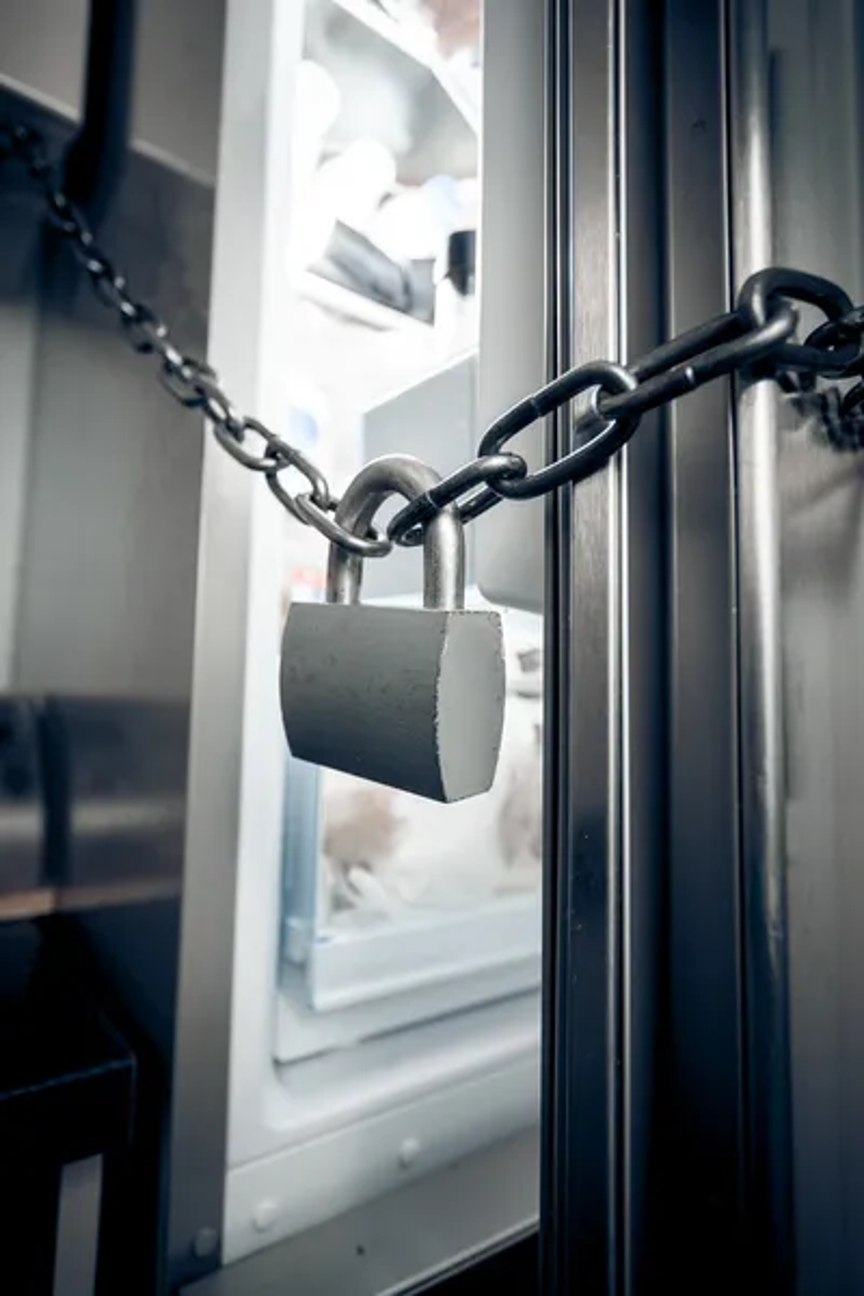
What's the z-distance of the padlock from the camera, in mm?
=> 206 millimetres
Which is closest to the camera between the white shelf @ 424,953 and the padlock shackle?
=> The padlock shackle
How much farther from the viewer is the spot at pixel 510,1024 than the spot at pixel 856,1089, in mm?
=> 371 millimetres
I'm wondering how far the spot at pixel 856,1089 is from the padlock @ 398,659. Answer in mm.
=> 145 millimetres
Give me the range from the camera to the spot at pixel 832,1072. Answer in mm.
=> 198 millimetres
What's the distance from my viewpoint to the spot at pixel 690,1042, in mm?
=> 204 millimetres
